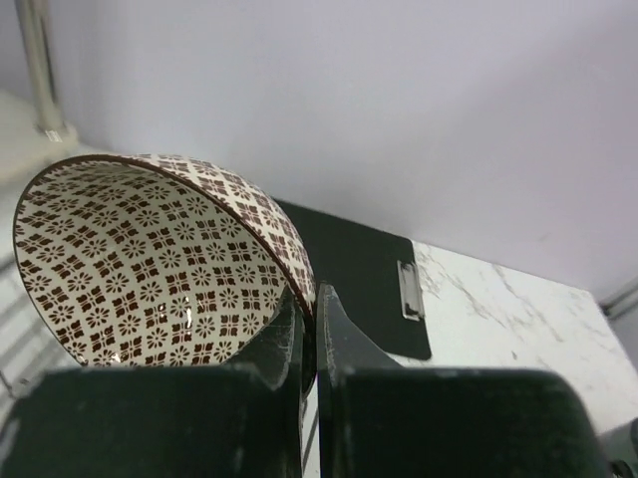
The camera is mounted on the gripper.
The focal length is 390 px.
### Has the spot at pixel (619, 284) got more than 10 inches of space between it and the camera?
yes

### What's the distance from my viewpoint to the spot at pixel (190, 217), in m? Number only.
0.166

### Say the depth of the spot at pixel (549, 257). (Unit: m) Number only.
0.633

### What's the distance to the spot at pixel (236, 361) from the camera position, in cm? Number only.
8.0

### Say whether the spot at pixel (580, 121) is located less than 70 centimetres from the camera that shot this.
yes

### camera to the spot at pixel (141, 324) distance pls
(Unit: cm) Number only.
17.4

